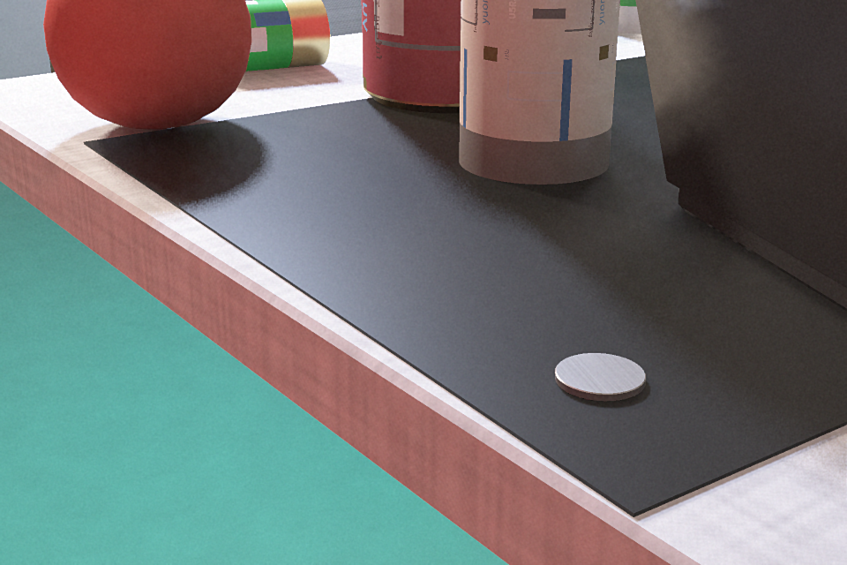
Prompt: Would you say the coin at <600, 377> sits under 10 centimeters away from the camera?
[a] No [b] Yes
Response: [a]

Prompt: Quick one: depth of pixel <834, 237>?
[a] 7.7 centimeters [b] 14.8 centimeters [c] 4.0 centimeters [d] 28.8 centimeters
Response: [d]

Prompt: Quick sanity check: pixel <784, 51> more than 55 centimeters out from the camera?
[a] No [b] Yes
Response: [a]

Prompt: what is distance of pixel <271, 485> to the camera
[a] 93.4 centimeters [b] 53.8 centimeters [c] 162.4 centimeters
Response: [c]

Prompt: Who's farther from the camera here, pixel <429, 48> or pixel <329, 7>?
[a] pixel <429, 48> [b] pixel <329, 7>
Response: [b]

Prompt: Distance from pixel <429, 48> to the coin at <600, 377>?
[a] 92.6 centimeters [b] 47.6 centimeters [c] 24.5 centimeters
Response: [c]

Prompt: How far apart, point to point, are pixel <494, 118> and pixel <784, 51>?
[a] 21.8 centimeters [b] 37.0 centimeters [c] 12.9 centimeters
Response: [c]

